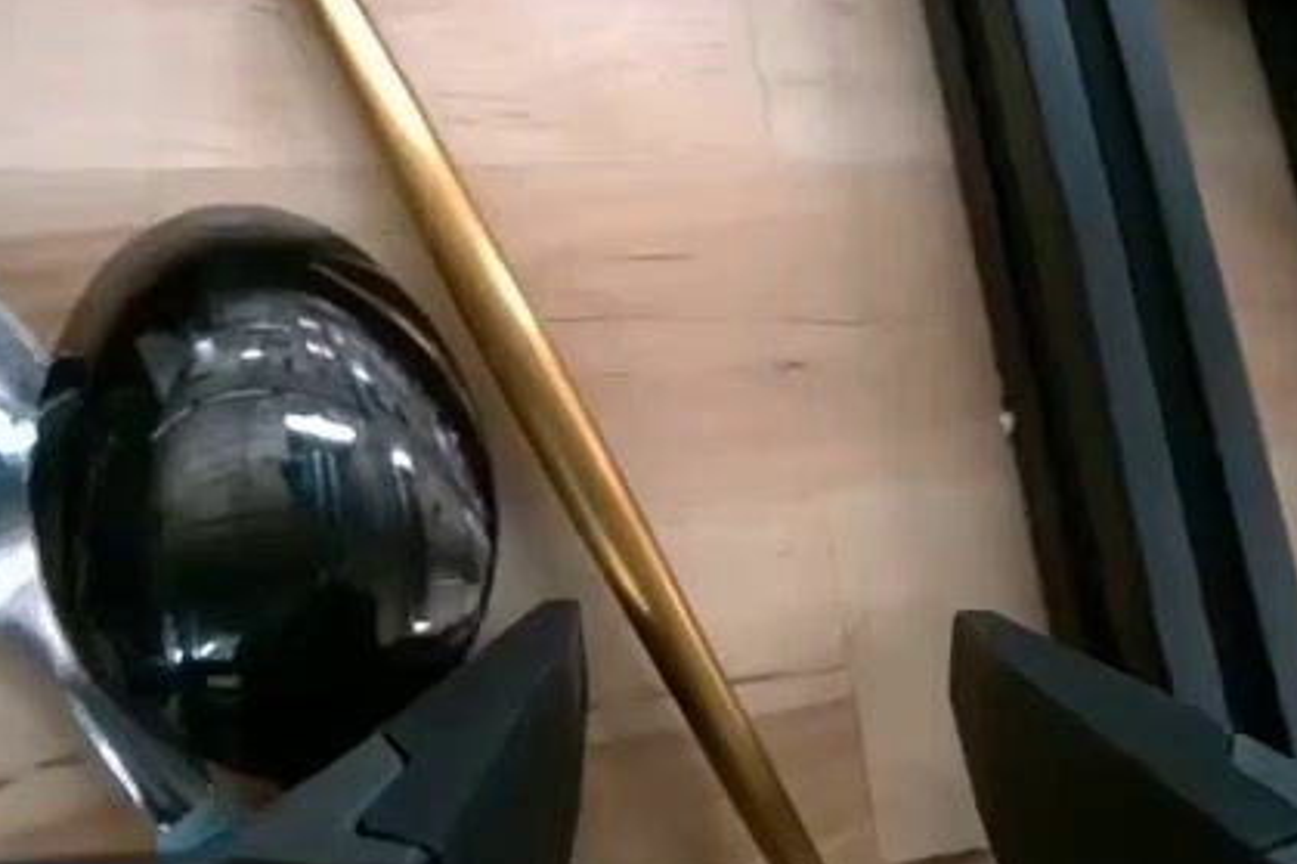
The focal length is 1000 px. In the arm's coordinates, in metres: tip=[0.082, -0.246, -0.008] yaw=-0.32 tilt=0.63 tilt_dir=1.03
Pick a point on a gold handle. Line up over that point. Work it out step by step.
Gold handle: pixel (586, 521)
Spot straight below the gripper: (786, 645)
Offset right in the image ~ -0.023 m
Offset up in the image ~ 0.012 m
Image right, in the arm's axes = (cos(yaw), sin(yaw)) = (cos(-0.32), sin(-0.32)) = (0.949, -0.315)
Image up, in the arm's axes = (-sin(yaw), cos(yaw)) = (0.315, 0.949)
Move = offset right * image right + offset up * image up = -0.023 * (0.949, -0.315) + 0.012 * (0.315, 0.949) = (-0.018, 0.019) m
Goal = tip + move = (0.082, -0.246) + (-0.018, 0.019) = (0.064, -0.227) m
Length of the move = sqrt((-0.018)**2 + 0.019**2) = 0.026 m
Already lined up (within 0.02 m)? 0.026 >= 0.02, so no
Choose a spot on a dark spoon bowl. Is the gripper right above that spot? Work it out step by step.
Dark spoon bowl: pixel (261, 537)
Spot straight below the gripper: (786, 645)
Offset right in the image ~ -0.053 m
Offset up in the image ~ 0.007 m
Image right, in the arm's axes = (cos(yaw), sin(yaw)) = (cos(-0.32), sin(-0.32)) = (0.949, -0.315)
Image up, in the arm's axes = (-sin(yaw), cos(yaw)) = (0.315, 0.949)
Move = offset right * image right + offset up * image up = -0.053 * (0.949, -0.315) + 0.007 * (0.315, 0.949) = (-0.048, 0.023) m
Goal = tip + move = (0.082, -0.246) + (-0.048, 0.023) = (0.034, -0.223) m
Length of the move = sqrt((-0.048)**2 + 0.023**2) = 0.053 m
Lined up (within 0.02 m)? 0.053 >= 0.02, so no
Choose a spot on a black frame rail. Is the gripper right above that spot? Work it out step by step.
Black frame rail: pixel (1162, 320)
Spot straight below the gripper: (786, 645)
Offset right in the image ~ 0.043 m
Offset up in the image ~ 0.038 m
Image right, in the arm's axes = (cos(yaw), sin(yaw)) = (cos(-0.32), sin(-0.32)) = (0.949, -0.315)
Image up, in the arm's axes = (-sin(yaw), cos(yaw)) = (0.315, 0.949)
Move = offset right * image right + offset up * image up = 0.043 * (0.949, -0.315) + 0.038 * (0.315, 0.949) = (0.053, 0.023) m
Goal = tip + move = (0.082, -0.246) + (0.053, 0.023) = (0.135, -0.223) m
Length of the move = sqrt(0.053**2 + 0.023**2) = 0.058 m
Lined up (within 0.02 m)? 0.058 >= 0.02, so no
